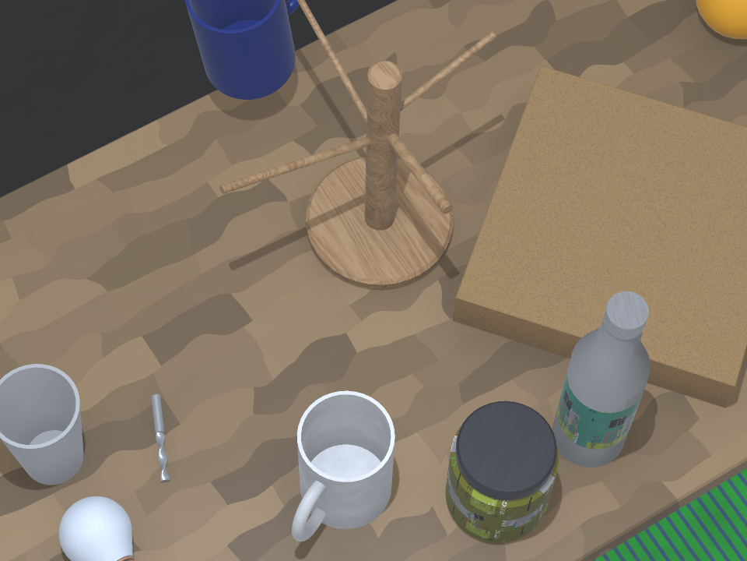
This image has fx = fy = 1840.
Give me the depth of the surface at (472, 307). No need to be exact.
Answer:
about 5 feet
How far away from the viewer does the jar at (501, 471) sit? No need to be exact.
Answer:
about 5 feet
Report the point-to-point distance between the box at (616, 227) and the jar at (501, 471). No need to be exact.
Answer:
about 1 foot
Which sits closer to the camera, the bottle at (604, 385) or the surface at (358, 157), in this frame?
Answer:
the bottle at (604, 385)
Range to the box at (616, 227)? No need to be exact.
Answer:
about 5 feet
